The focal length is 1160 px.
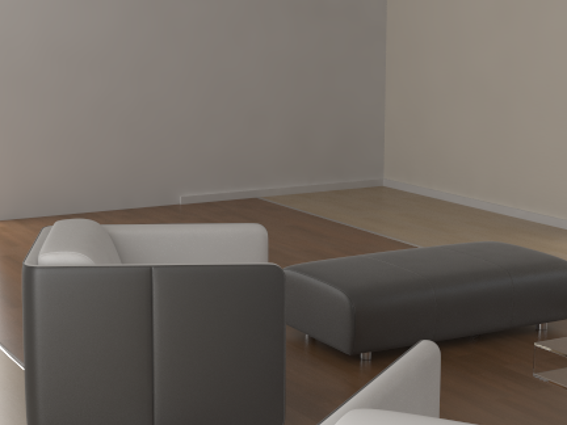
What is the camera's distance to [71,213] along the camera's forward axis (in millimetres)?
8505

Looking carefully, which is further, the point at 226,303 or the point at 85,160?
the point at 85,160

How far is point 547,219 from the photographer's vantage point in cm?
821

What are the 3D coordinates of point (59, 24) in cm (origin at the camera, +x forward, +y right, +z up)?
(823, -161, 135)

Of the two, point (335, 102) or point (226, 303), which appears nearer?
point (226, 303)

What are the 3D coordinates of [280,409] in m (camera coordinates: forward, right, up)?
(4.11, -0.01, -0.69)

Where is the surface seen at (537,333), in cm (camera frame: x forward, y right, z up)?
(558, 118, -57)

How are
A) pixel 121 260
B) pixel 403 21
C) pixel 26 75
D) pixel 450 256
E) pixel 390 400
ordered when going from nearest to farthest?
pixel 390 400 < pixel 121 260 < pixel 450 256 < pixel 26 75 < pixel 403 21

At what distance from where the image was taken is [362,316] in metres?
4.98

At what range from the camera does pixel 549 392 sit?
475 centimetres

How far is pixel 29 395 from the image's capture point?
403 cm

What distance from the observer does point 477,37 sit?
8703 mm

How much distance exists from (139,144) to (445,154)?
2377 millimetres

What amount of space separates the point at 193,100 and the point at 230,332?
503 cm

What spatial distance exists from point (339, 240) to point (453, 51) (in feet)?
7.01

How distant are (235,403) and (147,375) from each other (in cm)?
32

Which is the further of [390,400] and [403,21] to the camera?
[403,21]

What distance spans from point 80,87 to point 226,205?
145 centimetres

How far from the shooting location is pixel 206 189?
9048 millimetres

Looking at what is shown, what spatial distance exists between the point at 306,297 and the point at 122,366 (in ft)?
4.65

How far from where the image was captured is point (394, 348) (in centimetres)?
532

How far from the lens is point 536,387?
190 inches

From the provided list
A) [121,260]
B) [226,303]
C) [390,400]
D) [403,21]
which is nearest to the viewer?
[390,400]
